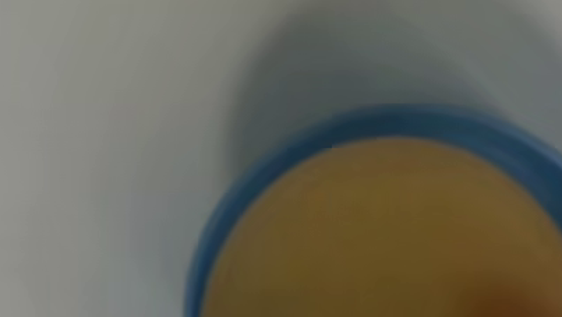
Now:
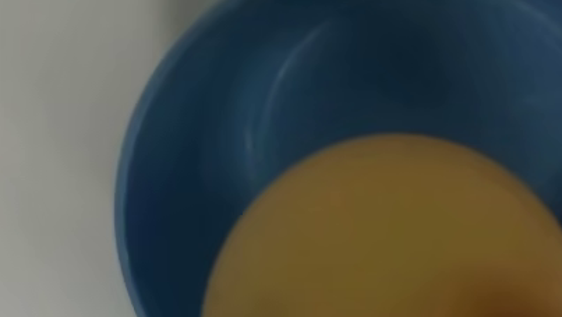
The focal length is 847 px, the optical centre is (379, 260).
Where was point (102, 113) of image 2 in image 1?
[158, 218]
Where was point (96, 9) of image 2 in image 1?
[166, 136]
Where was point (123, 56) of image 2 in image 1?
[182, 174]
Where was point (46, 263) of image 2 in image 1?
out of view
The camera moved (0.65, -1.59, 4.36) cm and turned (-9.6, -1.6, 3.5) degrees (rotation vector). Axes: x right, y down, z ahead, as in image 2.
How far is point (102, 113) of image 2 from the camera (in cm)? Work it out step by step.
Match in image 1: (158, 218)
Lens distortion: small
Corrected for the turn = (158, 218) rotated by (9.6, 1.6, -3.5) degrees = (172, 87)
Parallax in x = 172 - 102 = 70 px
Pixels from centre = 172 - 379 = -207 px
Depth = (focal length × move right - pixels from centre × move ahead) / parallax = (847 × 0.65 - (-207) × 4.36) / 70 = (550.55 - (-902.52)) / 70 = 1453.07 / 70 = 20.8 cm
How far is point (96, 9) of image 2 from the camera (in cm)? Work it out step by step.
Match in image 1: (166, 136)
Lens distortion: small
Corrected for the turn = (166, 136) rotated by (9.6, 1.6, -3.5) degrees = (172, 1)
Parallax in x = 172 - 96 = 76 px
Pixels from centre = 172 - 379 = -207 px
Depth = (focal length × move right - pixels from centre × move ahead) / parallax = (847 × 0.65 - (-207) × 4.36) / 76 = (550.55 - (-902.52)) / 76 = 1453.07 / 76 = 19.1 cm
